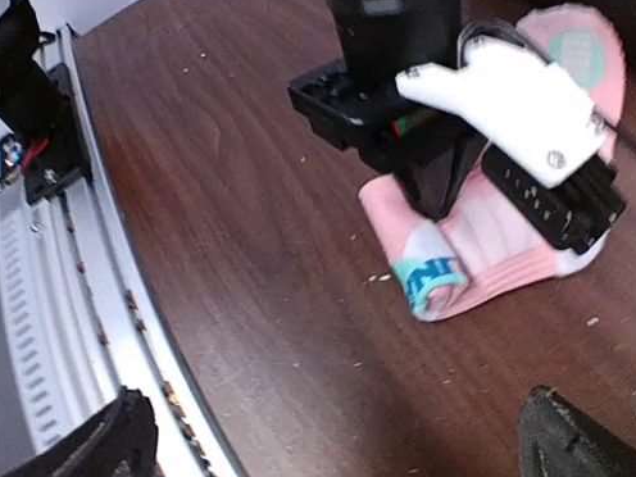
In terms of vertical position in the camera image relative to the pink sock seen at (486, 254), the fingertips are further down.
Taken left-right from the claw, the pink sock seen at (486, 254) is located 3 inches to the right.
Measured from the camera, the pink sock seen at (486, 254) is 9 inches away.
